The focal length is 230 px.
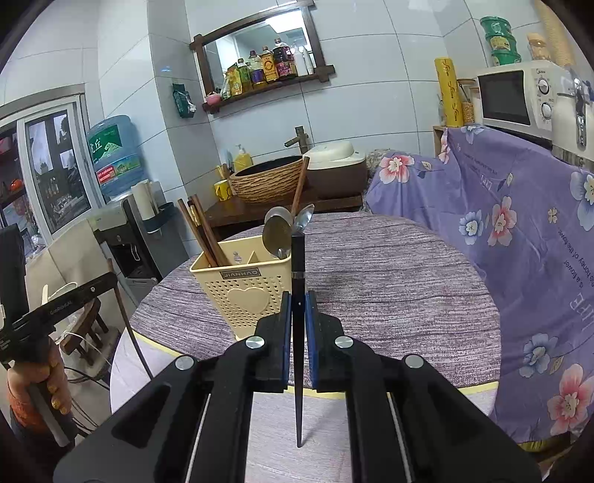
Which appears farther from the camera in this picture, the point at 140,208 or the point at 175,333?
the point at 140,208

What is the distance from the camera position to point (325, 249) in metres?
0.539

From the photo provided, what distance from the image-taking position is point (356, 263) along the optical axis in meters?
0.459

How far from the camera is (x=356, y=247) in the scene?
51.3cm

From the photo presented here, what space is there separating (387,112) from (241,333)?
1.220m

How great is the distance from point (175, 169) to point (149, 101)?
40.1cm

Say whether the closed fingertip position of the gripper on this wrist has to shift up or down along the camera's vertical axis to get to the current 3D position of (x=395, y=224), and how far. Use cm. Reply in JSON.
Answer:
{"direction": "up", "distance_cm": 7.5}

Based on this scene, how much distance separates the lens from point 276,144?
4.011ft

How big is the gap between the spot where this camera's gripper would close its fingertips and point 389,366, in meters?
0.069

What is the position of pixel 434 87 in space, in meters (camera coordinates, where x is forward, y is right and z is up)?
(0.877, 0.756, 0.836)

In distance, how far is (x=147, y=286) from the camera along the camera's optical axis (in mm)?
993

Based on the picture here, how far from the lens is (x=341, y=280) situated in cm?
42.6

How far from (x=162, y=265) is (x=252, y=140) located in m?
0.852

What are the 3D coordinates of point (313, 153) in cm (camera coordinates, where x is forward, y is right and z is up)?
(77.1, 5.5, 30.6)

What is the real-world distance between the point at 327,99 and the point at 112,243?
54.11 inches

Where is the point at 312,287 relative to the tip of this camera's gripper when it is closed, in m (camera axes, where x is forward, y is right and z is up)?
(0.302, 0.027, -0.054)

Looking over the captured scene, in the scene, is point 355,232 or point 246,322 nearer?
point 246,322

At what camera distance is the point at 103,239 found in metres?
0.898

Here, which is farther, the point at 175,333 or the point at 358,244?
the point at 358,244

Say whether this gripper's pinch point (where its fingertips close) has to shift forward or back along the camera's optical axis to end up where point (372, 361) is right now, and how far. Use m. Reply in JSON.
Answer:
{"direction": "back", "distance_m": 0.062}

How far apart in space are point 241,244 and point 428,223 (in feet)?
2.179

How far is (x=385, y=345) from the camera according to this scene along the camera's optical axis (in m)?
0.275

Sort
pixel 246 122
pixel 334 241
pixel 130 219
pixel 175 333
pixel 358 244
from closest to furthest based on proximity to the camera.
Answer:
pixel 175 333, pixel 358 244, pixel 334 241, pixel 130 219, pixel 246 122

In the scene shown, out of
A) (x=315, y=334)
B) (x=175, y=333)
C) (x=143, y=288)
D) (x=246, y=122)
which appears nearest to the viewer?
(x=315, y=334)

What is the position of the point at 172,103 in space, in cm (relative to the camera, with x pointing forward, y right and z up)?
(87.9, -63.6, 69.3)

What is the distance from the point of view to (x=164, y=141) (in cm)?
89.5

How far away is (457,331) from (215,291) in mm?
347
